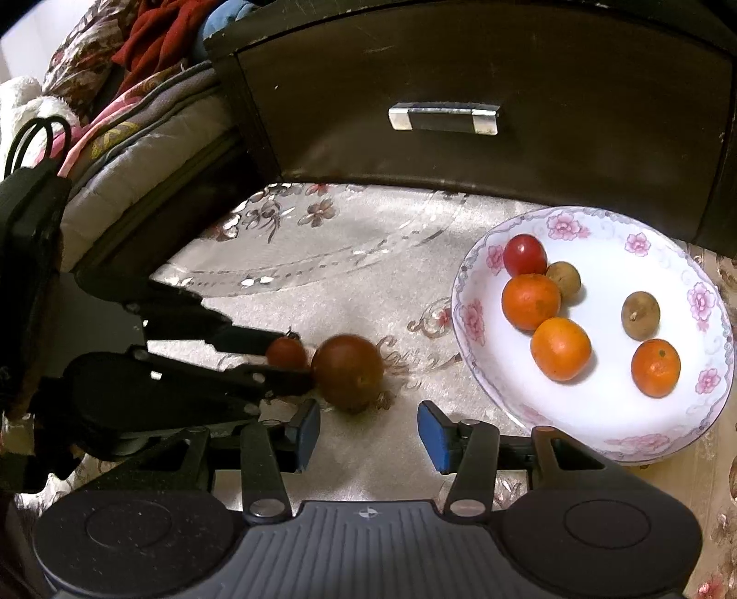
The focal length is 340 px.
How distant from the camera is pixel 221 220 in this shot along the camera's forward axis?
0.382 metres

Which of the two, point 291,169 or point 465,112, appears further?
point 291,169

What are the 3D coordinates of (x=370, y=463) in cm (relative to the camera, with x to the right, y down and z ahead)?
(0.0, 7.5, 17.4)

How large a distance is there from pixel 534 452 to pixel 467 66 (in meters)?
0.255

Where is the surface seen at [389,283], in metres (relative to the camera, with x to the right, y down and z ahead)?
(0.014, -0.030, 0.254)

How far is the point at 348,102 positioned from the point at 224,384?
26.8cm

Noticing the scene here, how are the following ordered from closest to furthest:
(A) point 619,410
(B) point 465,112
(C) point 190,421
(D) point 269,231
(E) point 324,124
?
(C) point 190,421 → (A) point 619,410 → (B) point 465,112 → (E) point 324,124 → (D) point 269,231

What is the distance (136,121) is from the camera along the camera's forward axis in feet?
0.884

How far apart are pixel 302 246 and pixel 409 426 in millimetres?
200

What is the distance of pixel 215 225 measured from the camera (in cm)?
37.6

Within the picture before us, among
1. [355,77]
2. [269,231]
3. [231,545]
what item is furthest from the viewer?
[269,231]

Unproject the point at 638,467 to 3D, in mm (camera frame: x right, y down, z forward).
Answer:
(139, 74, 126)

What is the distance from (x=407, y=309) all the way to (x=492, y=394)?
10.4 cm

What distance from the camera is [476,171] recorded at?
265mm

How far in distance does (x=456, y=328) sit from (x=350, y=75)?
0.794 ft

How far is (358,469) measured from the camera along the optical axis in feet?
0.569

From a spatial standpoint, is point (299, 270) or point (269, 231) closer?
point (299, 270)

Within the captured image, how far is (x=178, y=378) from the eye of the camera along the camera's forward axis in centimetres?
13.1

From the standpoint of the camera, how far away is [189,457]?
0.222 ft

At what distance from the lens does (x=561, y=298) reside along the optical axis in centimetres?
18.2

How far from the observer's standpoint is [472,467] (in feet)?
0.229

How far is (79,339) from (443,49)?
0.290 meters
